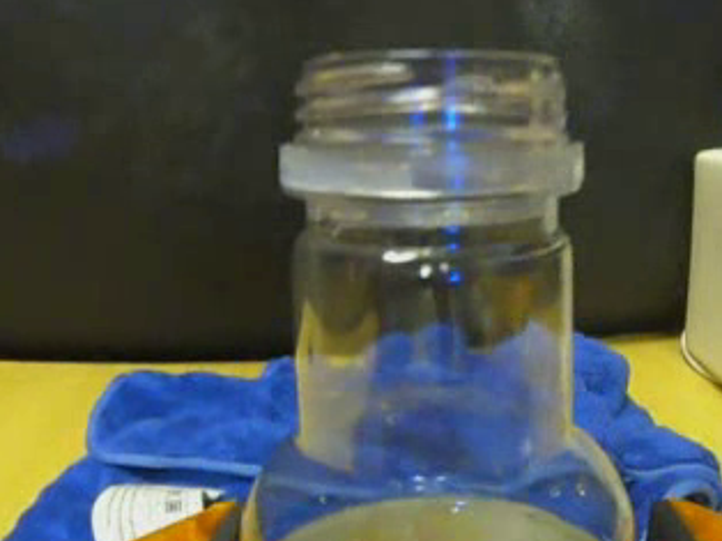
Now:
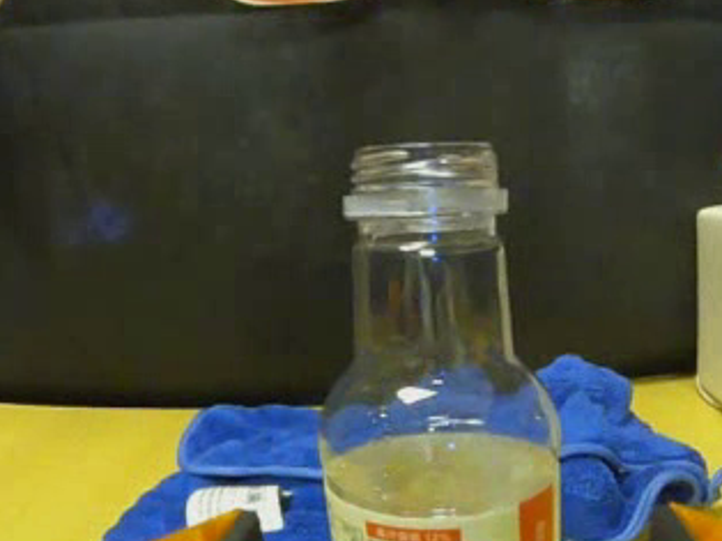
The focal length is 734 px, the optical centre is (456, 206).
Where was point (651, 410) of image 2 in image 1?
[649, 394]
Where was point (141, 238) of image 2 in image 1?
[49, 169]
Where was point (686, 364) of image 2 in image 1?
[668, 327]
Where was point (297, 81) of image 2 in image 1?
out of view
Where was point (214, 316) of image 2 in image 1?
[133, 262]
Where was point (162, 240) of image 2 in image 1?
[73, 172]
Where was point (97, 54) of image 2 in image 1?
out of view
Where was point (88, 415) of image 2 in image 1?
out of view
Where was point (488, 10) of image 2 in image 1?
out of view
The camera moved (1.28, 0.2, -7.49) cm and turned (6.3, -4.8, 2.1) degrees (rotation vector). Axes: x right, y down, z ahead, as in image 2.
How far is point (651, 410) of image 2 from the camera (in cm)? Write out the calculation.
In image 1: (649, 394)
Lens distortion: too large to triangulate
Estimated depth ≈ 48.0 cm
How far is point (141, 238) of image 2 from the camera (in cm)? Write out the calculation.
In image 1: (49, 169)
Lens distortion: too large to triangulate
Estimated depth ≈ 49.1 cm
